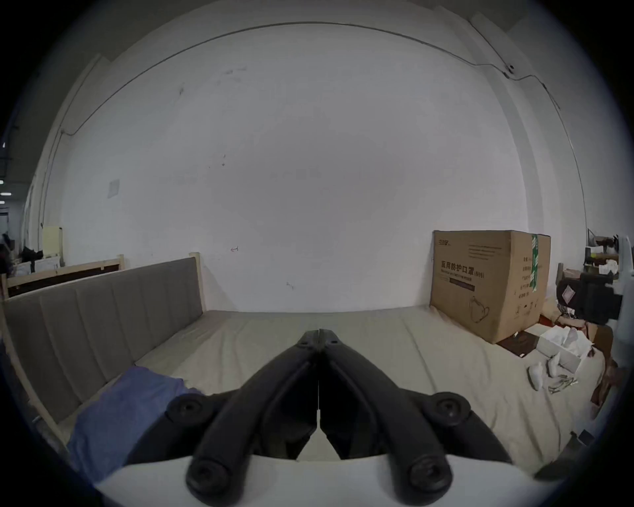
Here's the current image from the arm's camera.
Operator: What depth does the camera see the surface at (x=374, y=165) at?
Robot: The surface at (x=374, y=165) sits about 1030 millimeters away.
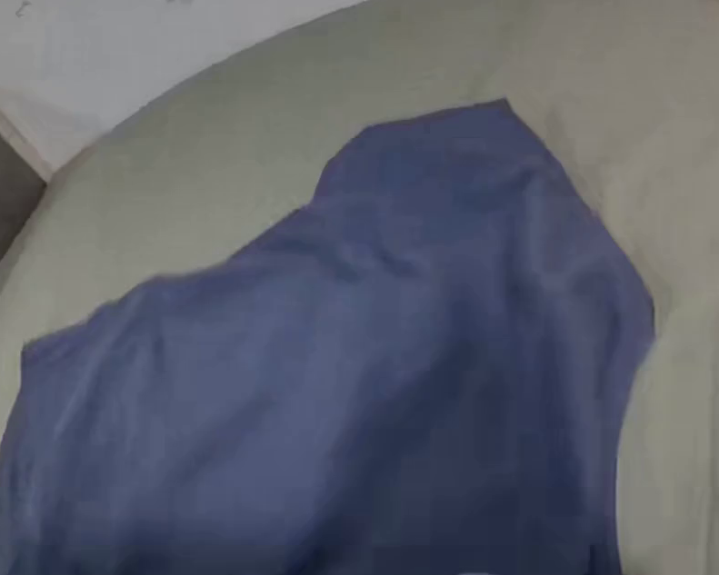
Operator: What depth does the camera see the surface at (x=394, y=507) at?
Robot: The surface at (x=394, y=507) sits about 252 millimeters away.
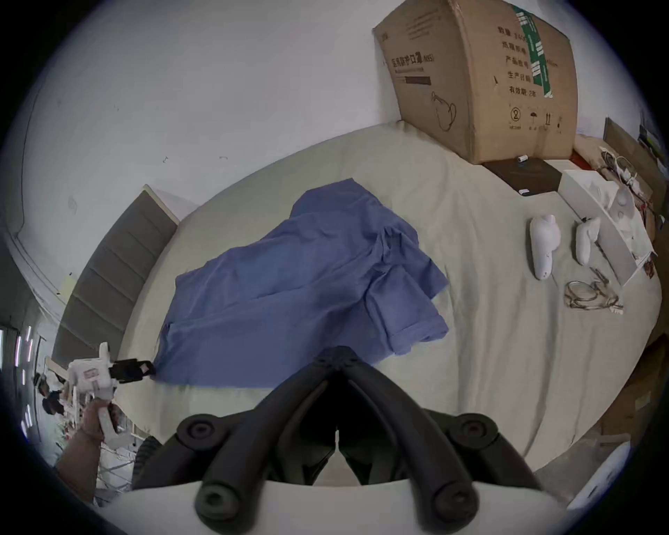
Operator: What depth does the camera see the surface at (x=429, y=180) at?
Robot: The surface at (x=429, y=180) sits about 389 millimeters away.
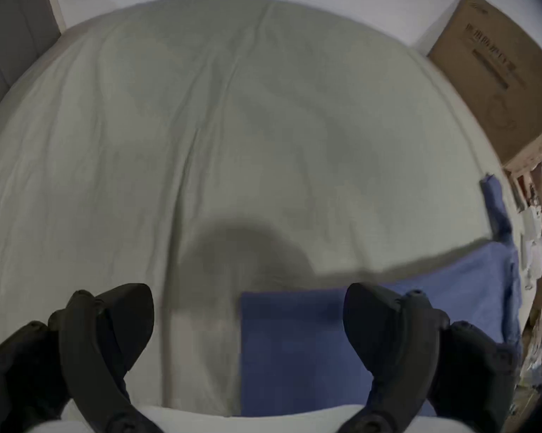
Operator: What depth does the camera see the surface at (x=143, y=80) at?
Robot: The surface at (x=143, y=80) sits about 147 millimeters away.
